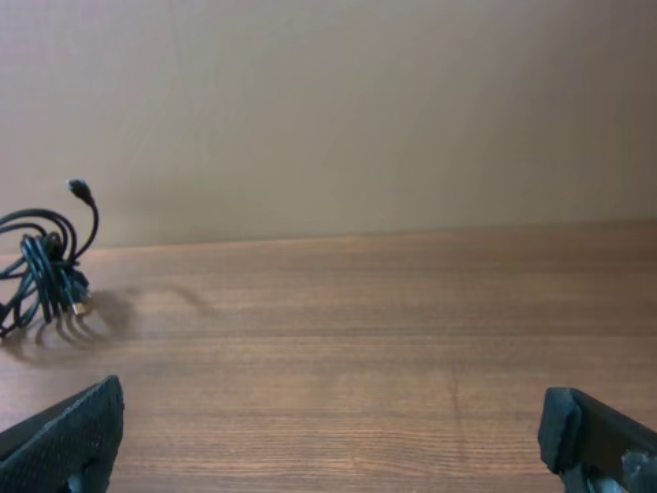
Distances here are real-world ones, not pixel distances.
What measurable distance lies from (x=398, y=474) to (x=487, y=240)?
0.372 m

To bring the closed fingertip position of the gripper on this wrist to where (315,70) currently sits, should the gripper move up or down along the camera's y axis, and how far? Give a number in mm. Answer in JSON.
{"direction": "up", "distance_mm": 250}

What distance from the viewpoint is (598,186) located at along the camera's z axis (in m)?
0.580

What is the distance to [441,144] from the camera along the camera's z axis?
0.571 m

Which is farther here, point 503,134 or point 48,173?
point 48,173

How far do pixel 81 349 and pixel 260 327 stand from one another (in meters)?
0.177

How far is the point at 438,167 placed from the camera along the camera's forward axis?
58.6 cm

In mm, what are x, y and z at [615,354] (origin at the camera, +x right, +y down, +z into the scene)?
(243, 91, 368)

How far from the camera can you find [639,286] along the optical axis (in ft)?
1.483

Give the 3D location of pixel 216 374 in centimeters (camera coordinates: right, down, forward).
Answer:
(-9.7, 11.2, 39.1)

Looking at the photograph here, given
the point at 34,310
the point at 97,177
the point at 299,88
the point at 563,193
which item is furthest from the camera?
the point at 97,177

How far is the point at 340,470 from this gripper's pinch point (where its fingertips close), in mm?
229

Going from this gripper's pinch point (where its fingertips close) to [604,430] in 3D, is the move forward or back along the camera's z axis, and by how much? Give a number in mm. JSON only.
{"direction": "back", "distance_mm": 20}

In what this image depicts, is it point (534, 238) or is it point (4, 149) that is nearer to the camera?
point (534, 238)

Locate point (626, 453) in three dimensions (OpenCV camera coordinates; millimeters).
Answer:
(48, 33, 69)

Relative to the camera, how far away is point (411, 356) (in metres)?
0.388

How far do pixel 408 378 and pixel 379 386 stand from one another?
0.026 meters

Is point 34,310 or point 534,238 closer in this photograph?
point 34,310

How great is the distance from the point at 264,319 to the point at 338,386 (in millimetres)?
129

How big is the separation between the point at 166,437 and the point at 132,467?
0.030 m

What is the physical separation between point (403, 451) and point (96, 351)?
0.311 metres

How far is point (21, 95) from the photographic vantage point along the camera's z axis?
583 mm

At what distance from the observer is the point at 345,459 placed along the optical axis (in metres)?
0.300

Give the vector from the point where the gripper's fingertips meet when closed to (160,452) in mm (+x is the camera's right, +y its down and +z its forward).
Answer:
(-122, 113, 225)

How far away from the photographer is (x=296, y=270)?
1.815 ft

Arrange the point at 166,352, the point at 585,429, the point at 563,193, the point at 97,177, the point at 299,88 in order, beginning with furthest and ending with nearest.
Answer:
the point at 97,177
the point at 563,193
the point at 299,88
the point at 166,352
the point at 585,429

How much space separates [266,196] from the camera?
2.042 feet
